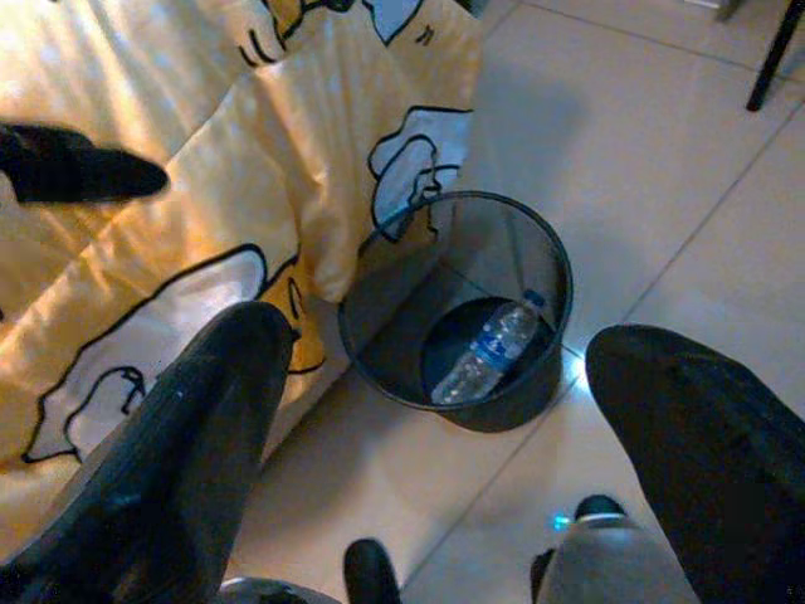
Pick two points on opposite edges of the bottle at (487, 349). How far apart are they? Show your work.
Physical size ~ 6.0 cm
Edges: (475, 340), (510, 367)
Size in the image = sqrt((510 - 475)**2 + (367 - 340)**2) = 44 px
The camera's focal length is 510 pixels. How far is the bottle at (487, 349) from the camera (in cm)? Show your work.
Depth = focal length * physical size / size in the image = 510 * 6.0 / 44 = 69.5 cm
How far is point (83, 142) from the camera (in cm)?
33.0
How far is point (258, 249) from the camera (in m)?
0.403
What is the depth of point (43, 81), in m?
0.314
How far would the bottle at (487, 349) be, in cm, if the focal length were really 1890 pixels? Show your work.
Depth = focal length * physical size / size in the image = 1890 * 6.0 / 44 = 257.7 cm
